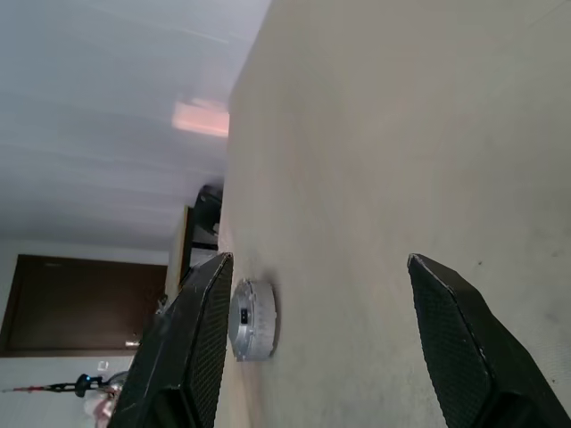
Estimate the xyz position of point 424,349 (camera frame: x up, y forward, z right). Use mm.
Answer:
(-37, 96, 39)

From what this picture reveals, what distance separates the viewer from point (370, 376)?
22.5 cm

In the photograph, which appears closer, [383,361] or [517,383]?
[517,383]

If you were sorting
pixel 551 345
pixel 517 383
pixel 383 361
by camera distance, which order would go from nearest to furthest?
1. pixel 517 383
2. pixel 551 345
3. pixel 383 361

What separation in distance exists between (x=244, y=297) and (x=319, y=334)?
0.500 ft

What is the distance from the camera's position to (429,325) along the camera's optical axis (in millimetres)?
91

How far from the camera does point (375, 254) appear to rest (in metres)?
0.238

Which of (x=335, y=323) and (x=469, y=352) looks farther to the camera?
(x=335, y=323)

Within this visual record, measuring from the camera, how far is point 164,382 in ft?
0.203

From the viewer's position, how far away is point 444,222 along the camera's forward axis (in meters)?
0.182

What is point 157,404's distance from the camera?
0.201ft

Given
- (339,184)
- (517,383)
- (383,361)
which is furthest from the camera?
(339,184)

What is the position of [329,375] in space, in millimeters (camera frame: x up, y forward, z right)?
(-127, 274, 37)

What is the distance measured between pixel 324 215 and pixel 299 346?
12.7 centimetres

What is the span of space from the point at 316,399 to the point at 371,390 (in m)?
0.082

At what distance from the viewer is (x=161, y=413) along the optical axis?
0.205 ft

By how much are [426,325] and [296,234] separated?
286 millimetres

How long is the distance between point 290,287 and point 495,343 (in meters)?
0.312

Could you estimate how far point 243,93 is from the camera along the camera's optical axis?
772mm

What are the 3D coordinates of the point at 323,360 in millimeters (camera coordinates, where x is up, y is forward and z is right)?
(-120, 287, 34)

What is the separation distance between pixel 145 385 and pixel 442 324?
2.58 inches

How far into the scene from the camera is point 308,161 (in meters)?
0.375

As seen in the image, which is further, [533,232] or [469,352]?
[533,232]
